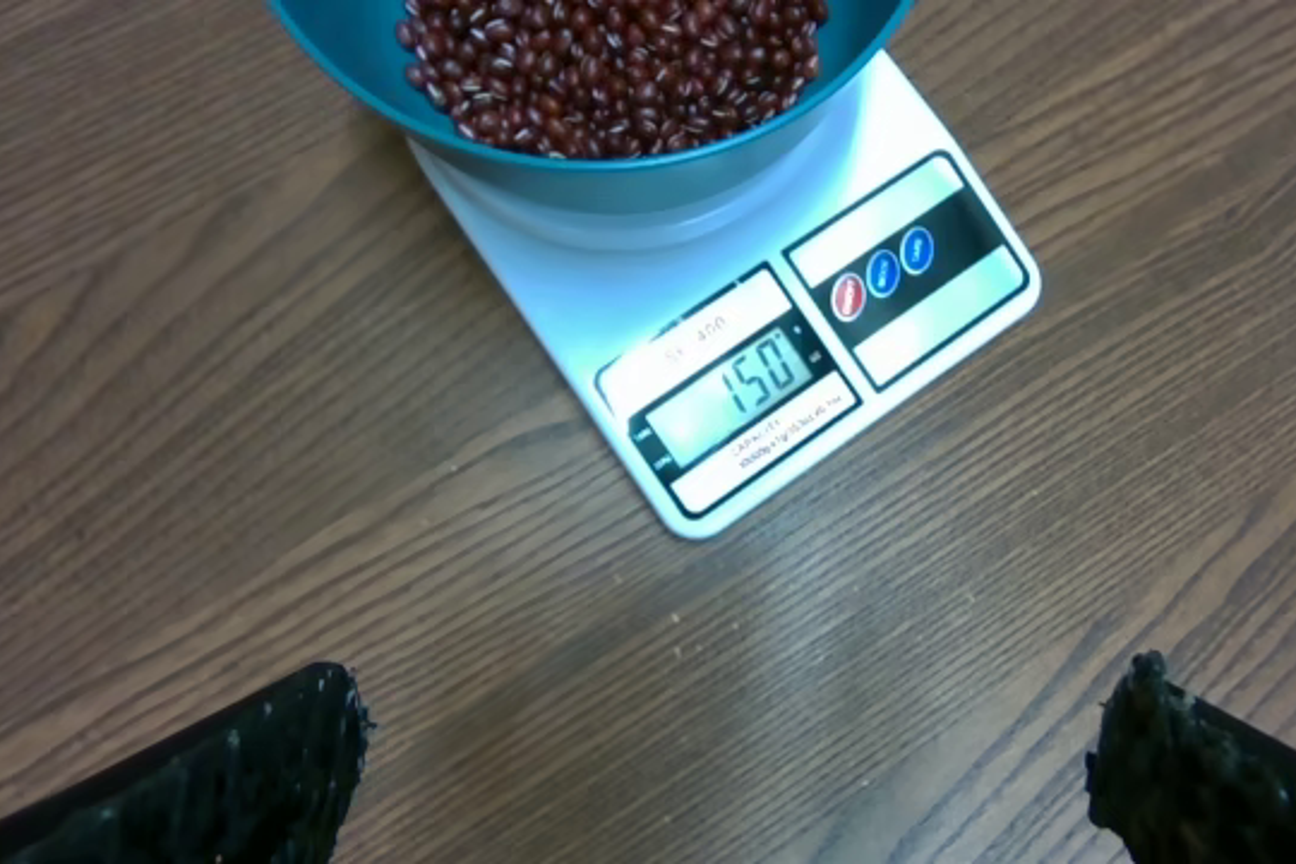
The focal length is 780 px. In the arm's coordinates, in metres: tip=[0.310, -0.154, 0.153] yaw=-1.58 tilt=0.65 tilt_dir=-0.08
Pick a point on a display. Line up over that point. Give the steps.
Display: at (750, 382)
Spot straight below the gripper: (711, 630)
Error right in the image: about 0.010 m
Error up in the image: about 0.078 m
Image right, in the arm's axes = (cos(yaw), sin(yaw)) = (cos(-1.58), sin(-1.58)) = (-0.009, -1.000)
Image up, in the arm's axes = (-sin(yaw), cos(yaw)) = (1.000, -0.009)
Move = error right * image right + error up * image up = 0.010 * (-0.009, -1.000) + 0.078 * (1.000, -0.009) = (0.078, -0.011) m
Target = tip + move = (0.310, -0.154) + (0.078, -0.011) = (0.388, -0.165) m
Distance to move = sqrt(0.078^2 + (-0.011)^2) = 0.079 m
Lined up before the move (within 0.02 m)? 0.079 >= 0.02, so no
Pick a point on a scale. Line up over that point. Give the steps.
Scale: at (750, 315)
Spot straight below the gripper: (711, 630)
Error right in the image: about 0.009 m
Error up in the image: about 0.099 m
Image right, in the arm's axes = (cos(yaw), sin(yaw)) = (cos(-1.58), sin(-1.58)) = (-0.009, -1.000)
Image up, in the arm's axes = (-sin(yaw), cos(yaw)) = (1.000, -0.009)
Move = error right * image right + error up * image up = 0.009 * (-0.009, -1.000) + 0.099 * (1.000, -0.009) = (0.099, -0.010) m
Target = tip + move = (0.310, -0.154) + (0.099, -0.010) = (0.409, -0.164) m
Distance to move = sqrt(0.099^2 + (-0.010)^2) = 0.100 m
Lined up before the move (within 0.02 m)? 0.100 >= 0.02, so no
